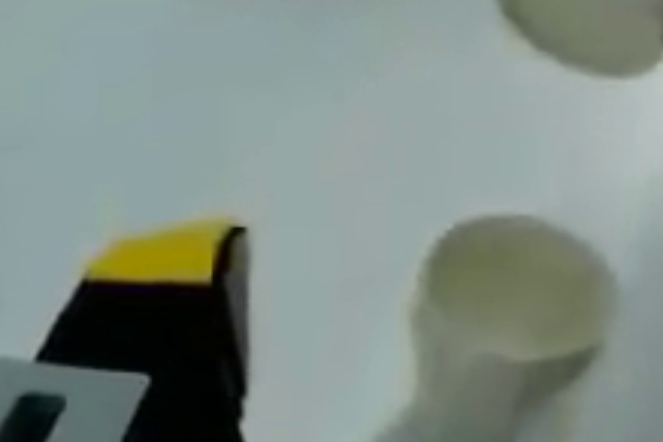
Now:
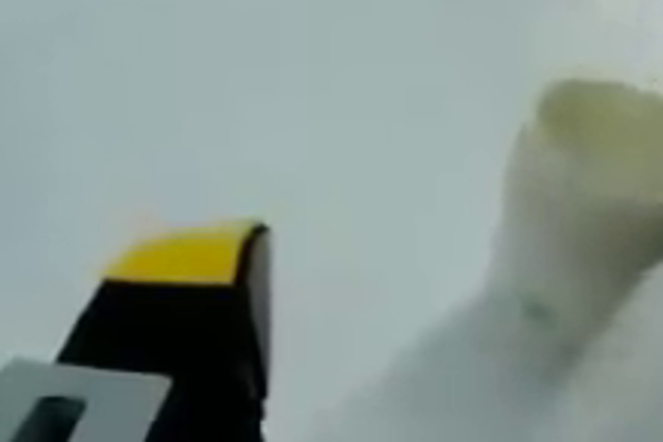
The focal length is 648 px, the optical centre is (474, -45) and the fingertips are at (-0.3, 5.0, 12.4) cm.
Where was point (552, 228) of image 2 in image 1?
[451, 376]
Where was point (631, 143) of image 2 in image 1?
[525, 293]
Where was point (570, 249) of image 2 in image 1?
[476, 389]
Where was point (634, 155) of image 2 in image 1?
[528, 306]
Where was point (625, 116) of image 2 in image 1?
[520, 260]
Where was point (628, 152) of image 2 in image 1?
[522, 303]
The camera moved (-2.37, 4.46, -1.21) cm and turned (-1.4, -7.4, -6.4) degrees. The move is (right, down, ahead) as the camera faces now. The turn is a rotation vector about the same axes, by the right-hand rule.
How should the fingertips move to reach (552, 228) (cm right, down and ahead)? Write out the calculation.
Match in image 1: (451, 376)
Lens distortion: too large to triangulate
Depth ≈ 20.2 cm
Right of the camera ≈ 2.6 cm
Down from the camera ≈ 9.1 cm
Offset = (right, down, depth) − fingertips = (2.6, 9.1, 20.2) − (-0.3, 5.0, 12.4) = (2.9, 4.1, 7.8) cm
Would the fingertips close on that exact spot? no
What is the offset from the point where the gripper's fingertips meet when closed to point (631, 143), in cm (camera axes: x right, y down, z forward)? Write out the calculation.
Match in image 1: (525, 293)
Lens distortion: too large to triangulate
Depth ≈ 23.8 cm
Right of the camera ≈ 6.1 cm
Down from the camera ≈ 7.3 cm
Offset = (right, down, depth) − fingertips = (6.1, 7.3, 23.8) − (-0.3, 5.0, 12.4) = (6.4, 2.3, 11.4) cm
Would the fingertips close on that exact spot? no
